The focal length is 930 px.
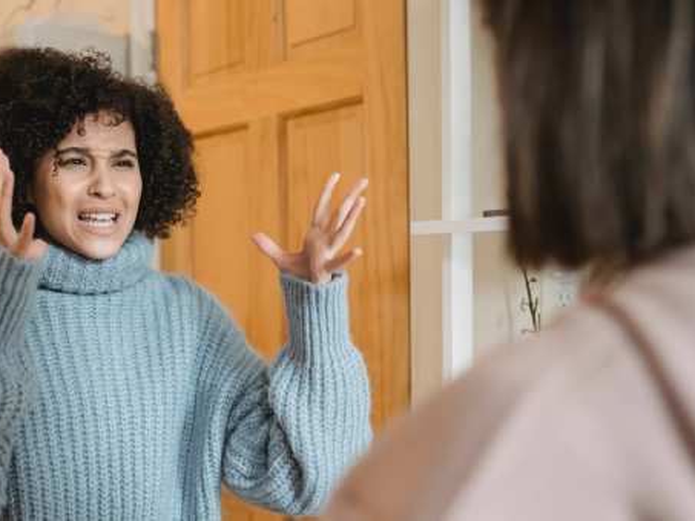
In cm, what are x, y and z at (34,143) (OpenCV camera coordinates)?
(-42, -16, 125)

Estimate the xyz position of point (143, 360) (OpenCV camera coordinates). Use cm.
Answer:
(-28, 14, 126)

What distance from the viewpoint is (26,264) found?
1091mm

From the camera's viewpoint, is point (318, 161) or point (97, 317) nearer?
point (97, 317)

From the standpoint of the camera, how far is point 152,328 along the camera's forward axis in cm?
129

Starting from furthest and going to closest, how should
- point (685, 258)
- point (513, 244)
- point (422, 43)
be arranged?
point (422, 43)
point (513, 244)
point (685, 258)

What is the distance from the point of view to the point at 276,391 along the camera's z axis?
1209 mm

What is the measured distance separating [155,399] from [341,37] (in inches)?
28.2

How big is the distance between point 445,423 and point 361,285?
3.92ft

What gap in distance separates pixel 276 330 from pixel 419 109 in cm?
51

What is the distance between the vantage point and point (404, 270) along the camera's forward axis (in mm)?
1498

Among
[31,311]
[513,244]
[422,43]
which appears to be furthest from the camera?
[422,43]

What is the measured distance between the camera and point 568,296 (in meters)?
1.45

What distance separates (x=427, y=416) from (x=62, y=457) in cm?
90

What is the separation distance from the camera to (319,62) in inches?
64.0

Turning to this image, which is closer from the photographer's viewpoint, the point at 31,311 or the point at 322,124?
the point at 31,311

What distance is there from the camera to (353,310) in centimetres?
157

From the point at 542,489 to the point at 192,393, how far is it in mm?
987

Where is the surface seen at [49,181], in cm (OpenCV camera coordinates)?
(-40, -11, 124)

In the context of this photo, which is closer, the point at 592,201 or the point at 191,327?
the point at 592,201

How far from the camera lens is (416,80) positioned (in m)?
1.46

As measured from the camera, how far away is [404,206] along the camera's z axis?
1490 millimetres

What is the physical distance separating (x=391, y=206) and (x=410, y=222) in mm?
49
